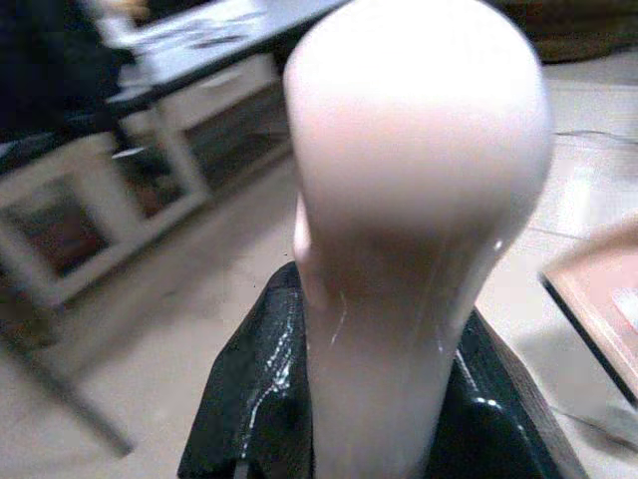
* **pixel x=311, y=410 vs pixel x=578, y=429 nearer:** pixel x=311, y=410
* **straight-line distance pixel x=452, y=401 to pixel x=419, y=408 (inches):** 0.2
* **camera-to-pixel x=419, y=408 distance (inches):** 2.2
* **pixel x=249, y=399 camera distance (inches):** 2.1
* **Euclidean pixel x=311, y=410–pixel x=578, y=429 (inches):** 32.6
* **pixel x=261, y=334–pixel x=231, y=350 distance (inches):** 0.2
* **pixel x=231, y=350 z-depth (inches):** 2.5
